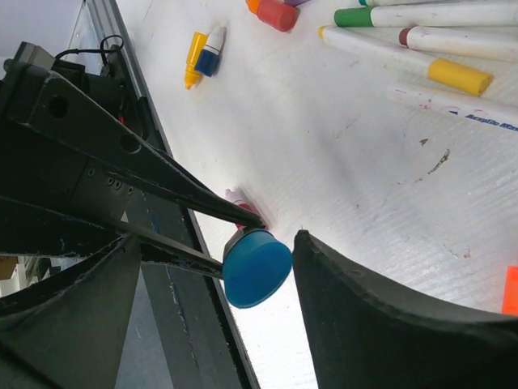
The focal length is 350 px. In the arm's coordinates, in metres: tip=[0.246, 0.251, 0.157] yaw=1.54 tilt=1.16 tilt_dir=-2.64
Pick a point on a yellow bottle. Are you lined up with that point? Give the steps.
Yellow bottle: pixel (193, 74)
Where the gripper would land if lowered straight down: (375, 226)
Offset right in the image ≈ -0.191 m
Offset up in the image ≈ 0.160 m
Image right, in the arm's axes = (cos(yaw), sin(yaw)) = (cos(1.54), sin(1.54)) = (0.031, 1.000)
Image up, in the arm's axes = (-sin(yaw), cos(yaw)) = (-1.000, 0.031)
Move = offset right × image right + offset up × image up = -0.191 × (0.031, 1.000) + 0.160 × (-1.000, 0.031) = (-0.166, -0.186) m
Goal = tip + move = (0.246, 0.251) + (-0.166, -0.186) = (0.080, 0.065) m
Distance to move = √((-0.166)² + (-0.186)²) = 0.249 m
Lined up (within 0.02 m)? 0.249 ≥ 0.02, so no
